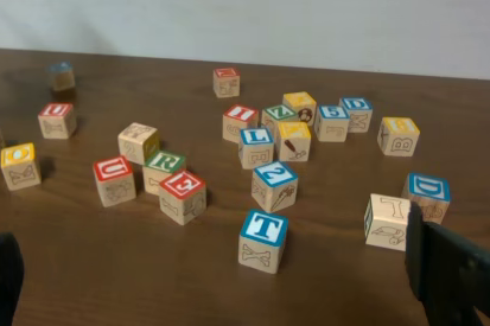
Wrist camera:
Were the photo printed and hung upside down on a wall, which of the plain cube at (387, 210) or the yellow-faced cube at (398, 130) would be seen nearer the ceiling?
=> the plain cube
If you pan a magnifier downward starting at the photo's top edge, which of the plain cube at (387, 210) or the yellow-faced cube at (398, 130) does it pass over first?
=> the yellow-faced cube
